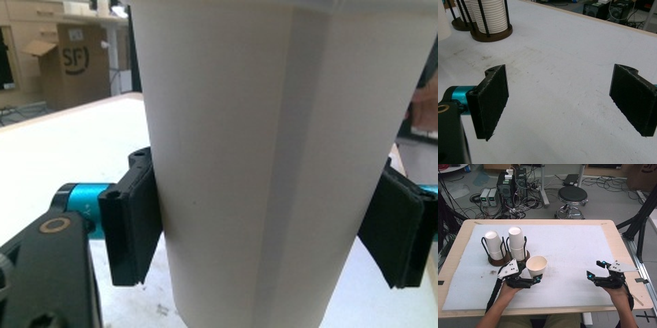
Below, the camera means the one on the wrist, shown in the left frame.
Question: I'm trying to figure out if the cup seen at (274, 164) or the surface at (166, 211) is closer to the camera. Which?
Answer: cup seen at (274, 164)

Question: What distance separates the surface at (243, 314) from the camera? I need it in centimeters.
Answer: 8.3

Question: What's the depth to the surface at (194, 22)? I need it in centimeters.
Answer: 5.1

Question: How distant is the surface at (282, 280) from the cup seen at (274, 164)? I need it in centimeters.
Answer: 3.6

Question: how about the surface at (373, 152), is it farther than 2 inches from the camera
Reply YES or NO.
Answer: YES

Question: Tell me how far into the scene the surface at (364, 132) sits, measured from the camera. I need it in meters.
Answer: 0.059

